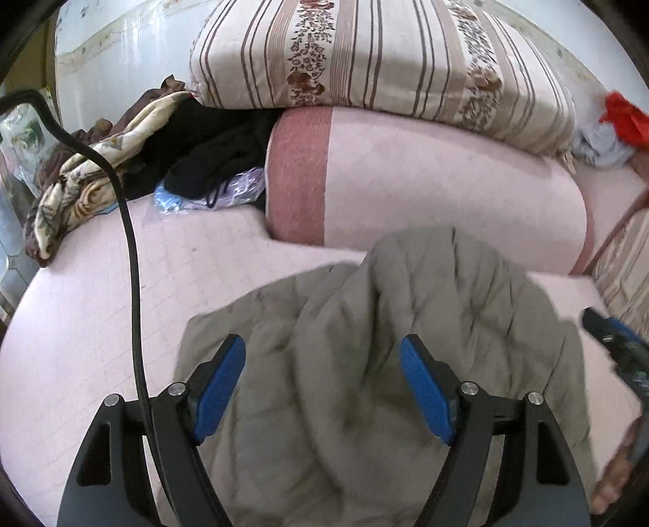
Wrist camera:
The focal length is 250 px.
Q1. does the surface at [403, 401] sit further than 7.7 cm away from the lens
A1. Yes.

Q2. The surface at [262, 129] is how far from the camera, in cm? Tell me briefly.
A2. The z-distance from the camera to the surface at [262, 129] is 40 cm.

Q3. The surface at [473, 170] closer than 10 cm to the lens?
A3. No.

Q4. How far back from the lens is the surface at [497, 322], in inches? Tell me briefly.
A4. Looking through the camera, the surface at [497, 322] is about 6 in away.

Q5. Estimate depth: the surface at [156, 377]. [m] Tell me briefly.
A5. The camera is separated from the surface at [156, 377] by 0.21 m.

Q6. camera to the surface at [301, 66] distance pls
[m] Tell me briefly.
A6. The z-distance from the camera to the surface at [301, 66] is 0.28 m.

